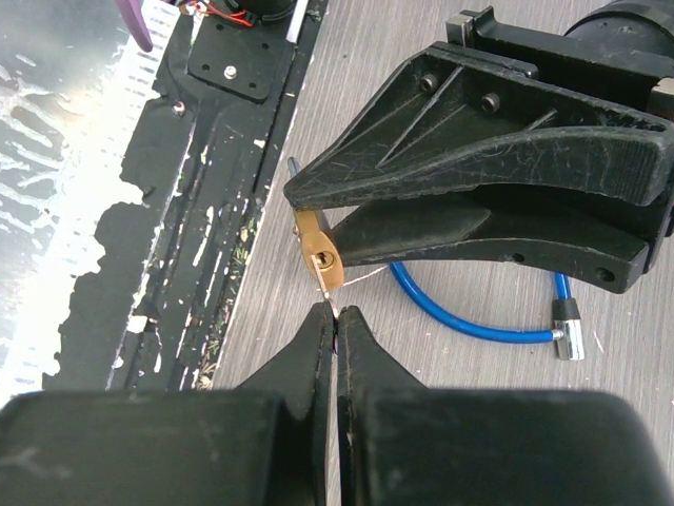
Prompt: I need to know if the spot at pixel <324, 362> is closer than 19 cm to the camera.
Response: Yes

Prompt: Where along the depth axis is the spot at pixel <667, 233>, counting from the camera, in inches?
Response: Roughly 6 in

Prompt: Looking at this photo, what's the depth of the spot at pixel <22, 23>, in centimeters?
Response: Roughly 35 cm

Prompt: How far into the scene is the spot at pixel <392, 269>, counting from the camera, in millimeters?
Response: Roughly 411 mm

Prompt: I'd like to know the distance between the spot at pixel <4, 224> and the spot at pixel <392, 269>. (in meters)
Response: Roughly 0.30 m

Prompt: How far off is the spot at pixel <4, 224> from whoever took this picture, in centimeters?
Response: Roughly 33 cm

